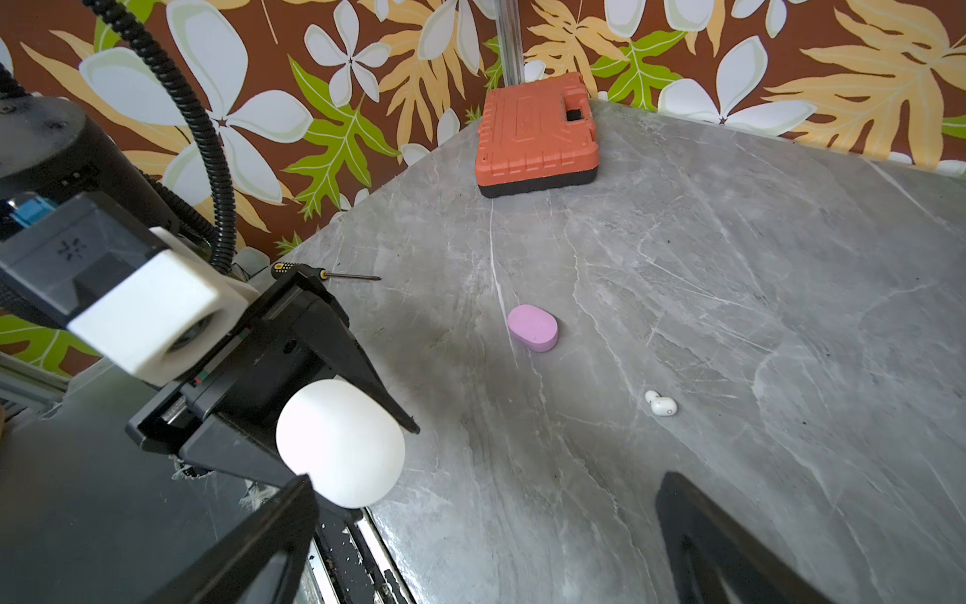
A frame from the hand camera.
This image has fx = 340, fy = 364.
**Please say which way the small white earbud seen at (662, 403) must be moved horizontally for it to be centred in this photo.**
left

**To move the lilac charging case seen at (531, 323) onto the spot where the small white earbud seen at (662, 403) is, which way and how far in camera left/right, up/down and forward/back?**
11.0cm right, 6.4cm down, 6.7cm back

